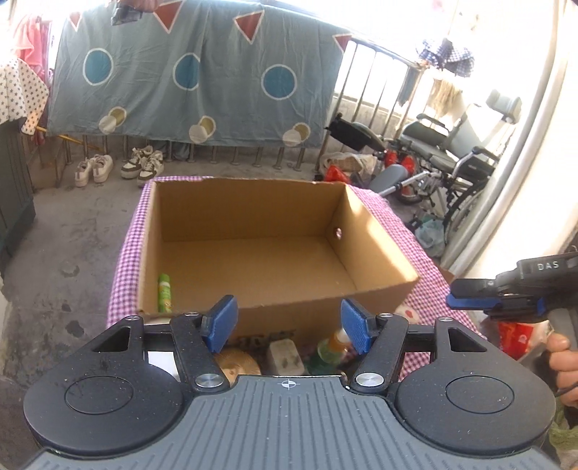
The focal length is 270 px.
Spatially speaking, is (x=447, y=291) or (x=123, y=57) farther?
(x=123, y=57)

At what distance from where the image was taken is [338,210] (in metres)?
0.440

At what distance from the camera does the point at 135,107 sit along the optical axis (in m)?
1.173

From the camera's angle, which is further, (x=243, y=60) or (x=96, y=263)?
(x=243, y=60)

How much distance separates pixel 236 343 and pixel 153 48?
1.461 metres

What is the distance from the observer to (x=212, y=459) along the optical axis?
0.120 ft

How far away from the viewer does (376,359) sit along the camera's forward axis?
0.071 m

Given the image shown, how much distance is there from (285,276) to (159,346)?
1.010 ft

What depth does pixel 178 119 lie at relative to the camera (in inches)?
51.53

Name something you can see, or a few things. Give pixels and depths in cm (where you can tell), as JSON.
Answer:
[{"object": "green tube", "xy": [164, 292], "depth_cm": 30.3}, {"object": "pale block", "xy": [285, 355], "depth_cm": 24.9}, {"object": "wheelchair", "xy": [448, 155]}, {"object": "purple checked cloth", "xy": [125, 260], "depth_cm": 33.3}, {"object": "round woven brush", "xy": [237, 363], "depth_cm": 23.3}, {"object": "open cardboard box", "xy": [252, 224], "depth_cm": 42.0}]

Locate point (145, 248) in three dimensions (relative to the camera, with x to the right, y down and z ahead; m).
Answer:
(-0.137, 0.010, 0.232)

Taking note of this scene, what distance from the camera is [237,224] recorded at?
1.342 feet

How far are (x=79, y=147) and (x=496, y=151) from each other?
2445 mm

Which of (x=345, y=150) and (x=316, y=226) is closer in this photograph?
(x=316, y=226)

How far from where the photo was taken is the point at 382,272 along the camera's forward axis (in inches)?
13.72

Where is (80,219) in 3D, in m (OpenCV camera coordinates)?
(-0.935, -0.082, 0.938)

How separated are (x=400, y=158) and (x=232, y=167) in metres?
1.032

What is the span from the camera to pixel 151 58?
103.2 centimetres
